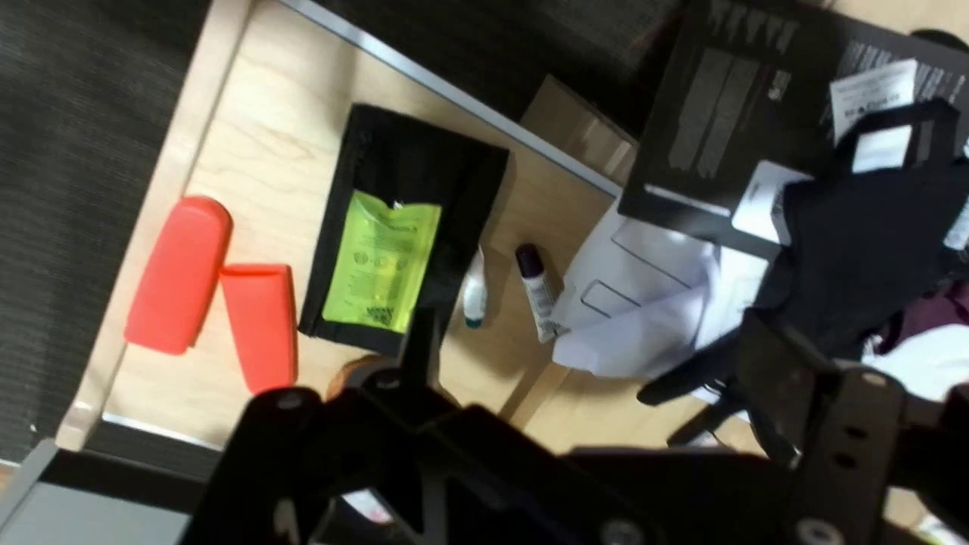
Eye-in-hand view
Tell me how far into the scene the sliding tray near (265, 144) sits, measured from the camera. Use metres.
0.348 m from the camera.
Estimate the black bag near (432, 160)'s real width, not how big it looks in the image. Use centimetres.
Just about 10.3 cm.
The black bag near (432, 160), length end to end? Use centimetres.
Roughly 16.5 cm at its longest.
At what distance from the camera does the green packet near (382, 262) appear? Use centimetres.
Somewhere near 37.2 cm.
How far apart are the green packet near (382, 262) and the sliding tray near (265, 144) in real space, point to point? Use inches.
It's about 4.1 in.
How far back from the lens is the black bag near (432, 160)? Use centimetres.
I'd estimate 35.1 cm.
